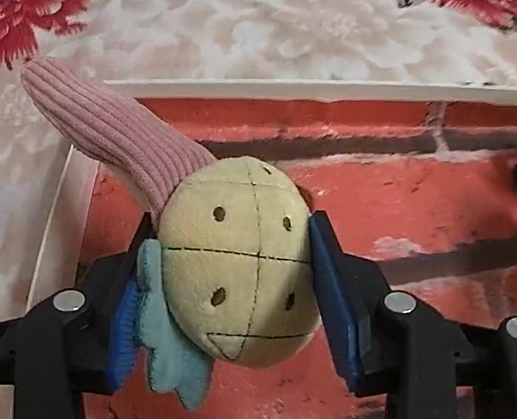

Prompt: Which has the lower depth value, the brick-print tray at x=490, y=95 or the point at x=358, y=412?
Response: point at x=358, y=412

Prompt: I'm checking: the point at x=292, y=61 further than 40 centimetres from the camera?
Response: No.

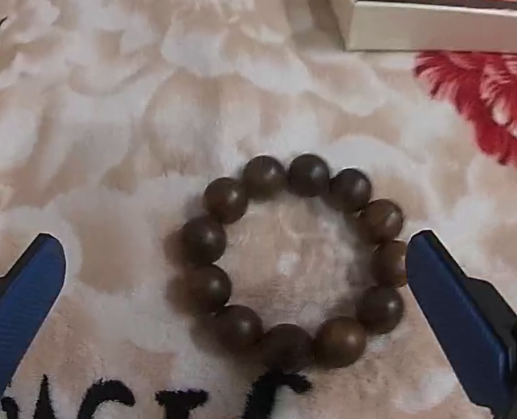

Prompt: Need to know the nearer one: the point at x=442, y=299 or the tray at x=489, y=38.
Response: point at x=442, y=299

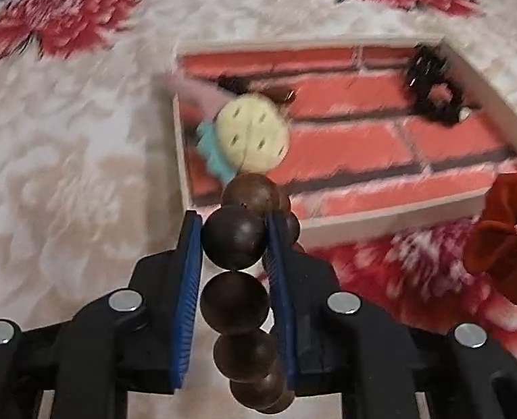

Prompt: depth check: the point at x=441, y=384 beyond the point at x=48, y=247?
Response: No.

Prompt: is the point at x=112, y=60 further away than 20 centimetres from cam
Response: Yes.

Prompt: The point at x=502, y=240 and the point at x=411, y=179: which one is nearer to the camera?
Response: point at x=502, y=240

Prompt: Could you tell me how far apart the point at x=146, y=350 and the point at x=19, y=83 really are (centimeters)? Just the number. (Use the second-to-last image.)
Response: 17.7

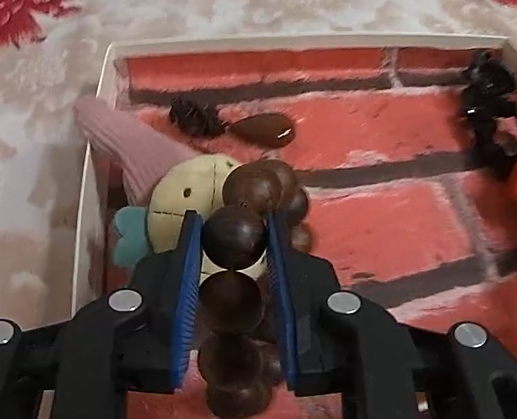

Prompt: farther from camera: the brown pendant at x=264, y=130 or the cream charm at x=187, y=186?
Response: brown pendant

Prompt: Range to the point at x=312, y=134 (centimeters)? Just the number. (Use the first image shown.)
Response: 24.2

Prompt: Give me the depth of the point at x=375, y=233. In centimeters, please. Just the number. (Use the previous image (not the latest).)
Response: 29.1

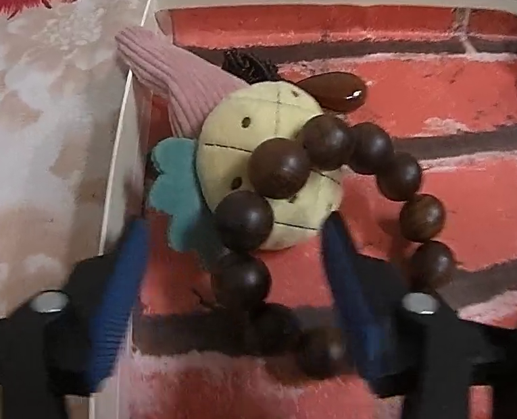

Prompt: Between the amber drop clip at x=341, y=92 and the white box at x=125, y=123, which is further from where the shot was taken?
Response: amber drop clip

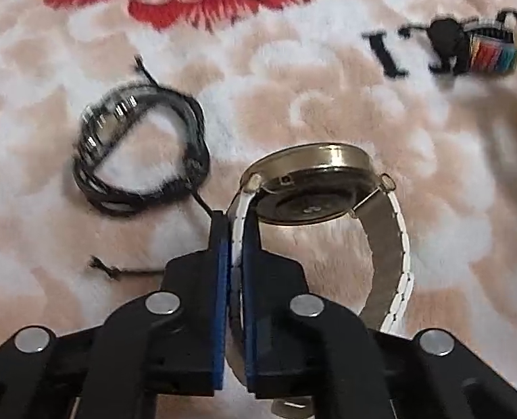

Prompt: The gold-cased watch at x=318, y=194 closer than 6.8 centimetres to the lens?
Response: No.

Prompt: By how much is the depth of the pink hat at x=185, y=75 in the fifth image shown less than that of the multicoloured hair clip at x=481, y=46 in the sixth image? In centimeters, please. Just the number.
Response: 5.3

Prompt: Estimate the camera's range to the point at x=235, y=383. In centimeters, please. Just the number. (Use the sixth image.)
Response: 13.7

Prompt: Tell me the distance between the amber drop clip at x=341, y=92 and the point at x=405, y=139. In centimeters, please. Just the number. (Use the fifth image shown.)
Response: 4.1

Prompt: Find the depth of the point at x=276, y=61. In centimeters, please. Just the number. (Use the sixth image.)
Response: 22.4

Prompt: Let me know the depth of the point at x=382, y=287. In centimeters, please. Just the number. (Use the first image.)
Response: 8.8

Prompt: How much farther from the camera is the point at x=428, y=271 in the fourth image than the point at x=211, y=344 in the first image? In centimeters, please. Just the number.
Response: 10.9

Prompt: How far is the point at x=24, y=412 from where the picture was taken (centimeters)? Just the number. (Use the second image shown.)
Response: 13.2

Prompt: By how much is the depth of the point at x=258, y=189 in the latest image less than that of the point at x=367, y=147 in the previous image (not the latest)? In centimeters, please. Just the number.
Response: 2.4

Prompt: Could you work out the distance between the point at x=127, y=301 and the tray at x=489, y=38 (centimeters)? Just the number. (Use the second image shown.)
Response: 25.1

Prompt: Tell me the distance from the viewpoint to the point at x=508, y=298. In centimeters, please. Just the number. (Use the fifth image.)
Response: 15.2

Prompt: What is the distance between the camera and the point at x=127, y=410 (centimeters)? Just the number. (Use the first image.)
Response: 14.9

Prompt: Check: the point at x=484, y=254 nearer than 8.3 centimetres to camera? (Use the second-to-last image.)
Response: No.

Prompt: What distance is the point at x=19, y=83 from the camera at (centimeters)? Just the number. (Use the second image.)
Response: 21.6

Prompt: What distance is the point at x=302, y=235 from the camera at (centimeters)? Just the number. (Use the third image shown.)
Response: 27.1

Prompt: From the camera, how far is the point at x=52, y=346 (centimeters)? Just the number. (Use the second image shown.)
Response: 14.7

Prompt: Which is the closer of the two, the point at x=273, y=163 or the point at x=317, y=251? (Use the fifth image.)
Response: point at x=273, y=163

